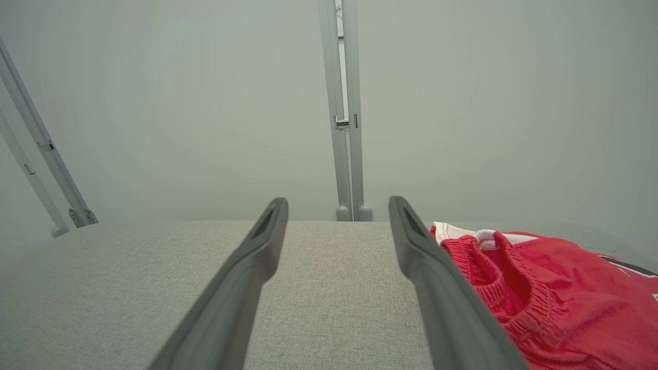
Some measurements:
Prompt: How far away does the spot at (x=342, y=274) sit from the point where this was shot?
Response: Somewhere near 325 mm.

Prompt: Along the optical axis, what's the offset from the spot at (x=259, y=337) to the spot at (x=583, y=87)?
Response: About 280 mm further away.

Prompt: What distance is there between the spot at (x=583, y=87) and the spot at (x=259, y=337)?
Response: Close to 783 mm.

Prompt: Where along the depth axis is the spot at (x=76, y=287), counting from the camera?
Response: Looks like 348 mm.

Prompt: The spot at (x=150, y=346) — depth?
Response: The depth is 255 mm.

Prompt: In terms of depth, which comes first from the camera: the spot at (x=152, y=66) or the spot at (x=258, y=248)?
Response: The spot at (x=258, y=248) is nearer the lens.

